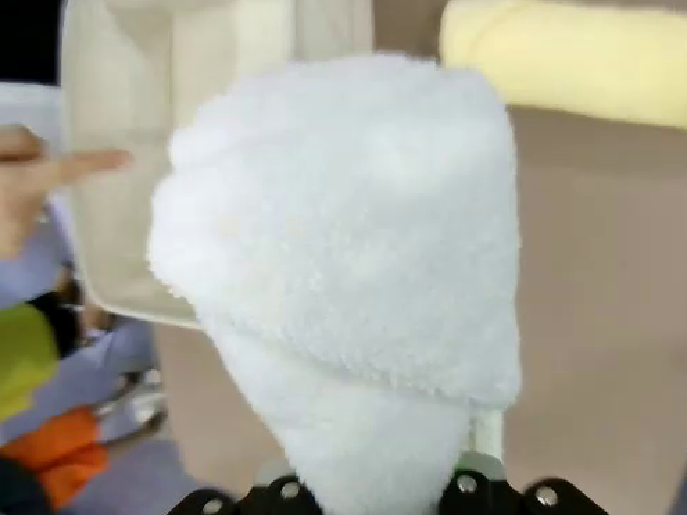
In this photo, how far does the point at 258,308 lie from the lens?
8.0 centimetres

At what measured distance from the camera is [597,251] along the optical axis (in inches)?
14.47

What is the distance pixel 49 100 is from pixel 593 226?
0.615 m

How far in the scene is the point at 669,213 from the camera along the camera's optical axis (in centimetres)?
33.7

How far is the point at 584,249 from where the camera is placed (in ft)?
1.216

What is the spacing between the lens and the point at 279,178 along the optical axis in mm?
78

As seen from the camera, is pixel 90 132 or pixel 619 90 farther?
pixel 90 132

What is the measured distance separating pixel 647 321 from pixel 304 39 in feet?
1.113

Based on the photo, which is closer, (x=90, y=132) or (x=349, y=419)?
(x=349, y=419)

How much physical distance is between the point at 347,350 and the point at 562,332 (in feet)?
1.194

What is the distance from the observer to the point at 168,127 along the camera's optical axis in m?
0.468

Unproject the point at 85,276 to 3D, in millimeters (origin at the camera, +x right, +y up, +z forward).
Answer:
(-225, -14, 400)

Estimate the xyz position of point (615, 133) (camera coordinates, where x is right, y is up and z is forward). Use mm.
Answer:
(207, 98, 341)

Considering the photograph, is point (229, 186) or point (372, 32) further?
point (372, 32)

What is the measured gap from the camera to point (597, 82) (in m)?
0.284

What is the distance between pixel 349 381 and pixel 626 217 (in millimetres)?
351

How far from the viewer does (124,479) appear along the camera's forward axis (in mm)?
2008

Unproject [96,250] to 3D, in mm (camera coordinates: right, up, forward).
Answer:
(-215, 8, 404)

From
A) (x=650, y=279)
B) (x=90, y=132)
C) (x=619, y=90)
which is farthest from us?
(x=90, y=132)

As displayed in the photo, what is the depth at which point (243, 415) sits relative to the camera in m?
0.549

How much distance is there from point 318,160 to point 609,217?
1.154 feet

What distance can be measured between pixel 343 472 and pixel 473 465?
0.118 ft

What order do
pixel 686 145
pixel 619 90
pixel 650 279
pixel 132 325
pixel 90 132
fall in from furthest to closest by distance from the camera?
pixel 132 325, pixel 90 132, pixel 650 279, pixel 686 145, pixel 619 90
